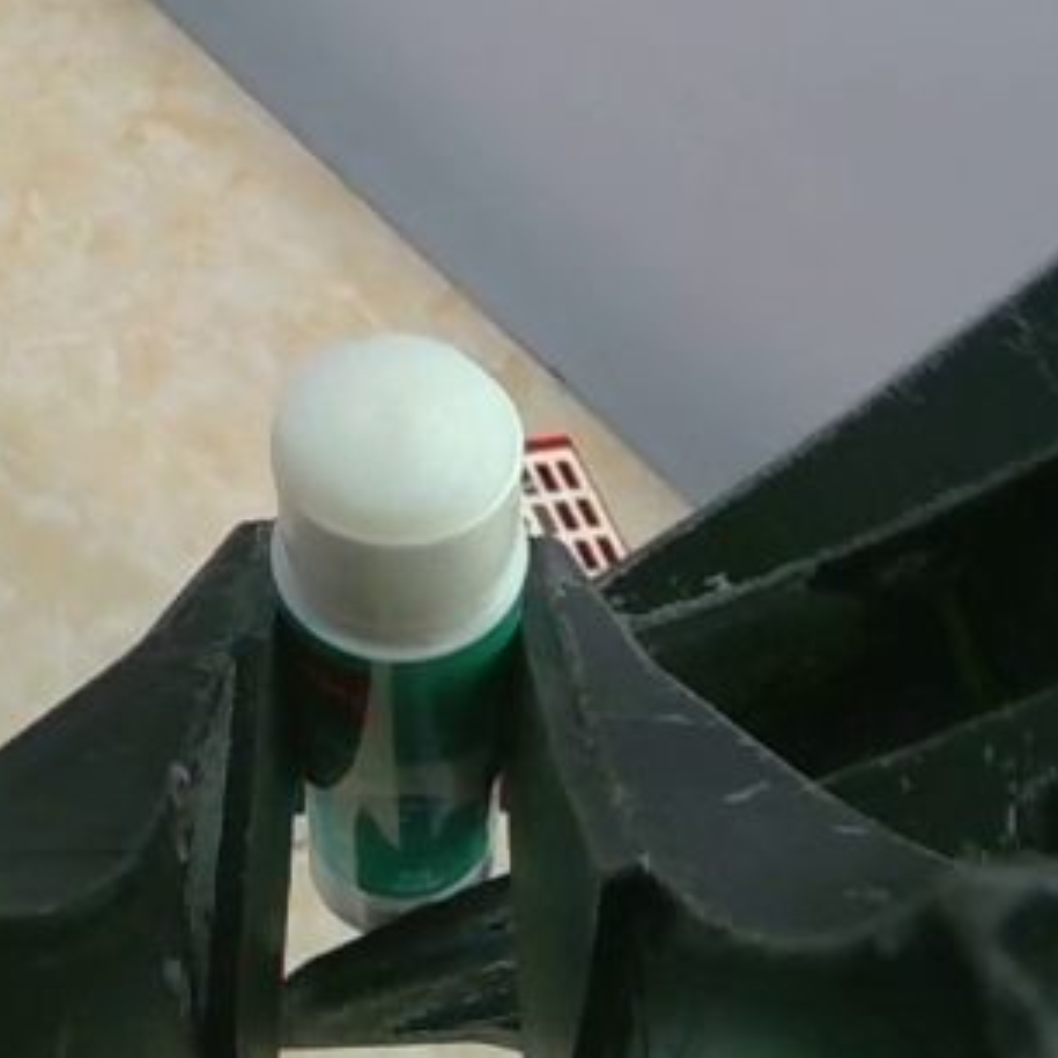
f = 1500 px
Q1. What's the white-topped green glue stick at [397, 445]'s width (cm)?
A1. 1.7 cm

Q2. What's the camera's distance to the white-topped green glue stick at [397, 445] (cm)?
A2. 10.4 cm

